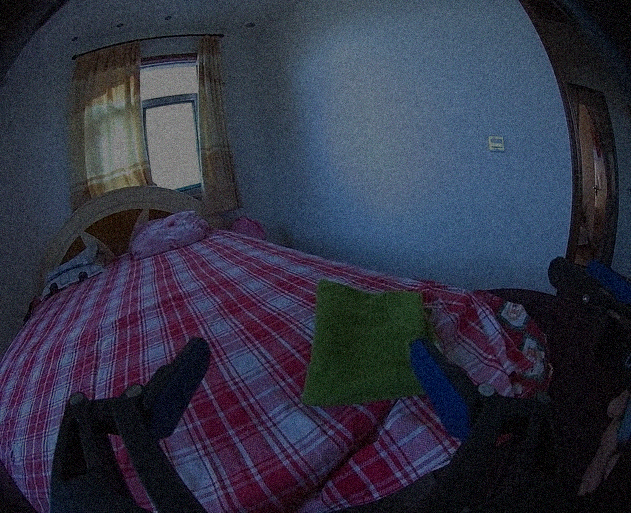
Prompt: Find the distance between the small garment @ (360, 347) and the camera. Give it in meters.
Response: I'd estimate 0.36 meters.

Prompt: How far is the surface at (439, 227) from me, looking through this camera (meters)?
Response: Depth: 1.28 meters.

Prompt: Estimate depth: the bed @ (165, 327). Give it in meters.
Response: The bed @ (165, 327) sits about 0.55 meters away.

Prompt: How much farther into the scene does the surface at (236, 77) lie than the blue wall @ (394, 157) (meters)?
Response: The surface at (236, 77) is 0.40 meters farther back.

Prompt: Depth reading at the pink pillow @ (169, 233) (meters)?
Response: Close to 1.43 meters.

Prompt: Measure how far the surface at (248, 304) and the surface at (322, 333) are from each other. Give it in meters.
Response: I'd say 0.31 meters.

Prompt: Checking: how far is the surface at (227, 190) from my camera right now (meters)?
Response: 1.94 meters or so.

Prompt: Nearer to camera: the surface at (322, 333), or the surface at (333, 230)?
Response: The surface at (322, 333), it seems.

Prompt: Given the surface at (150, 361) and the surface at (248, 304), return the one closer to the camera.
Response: The surface at (150, 361), I think.

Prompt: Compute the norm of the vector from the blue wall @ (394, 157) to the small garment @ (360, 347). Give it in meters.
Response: That's roughly 1.37 meters.

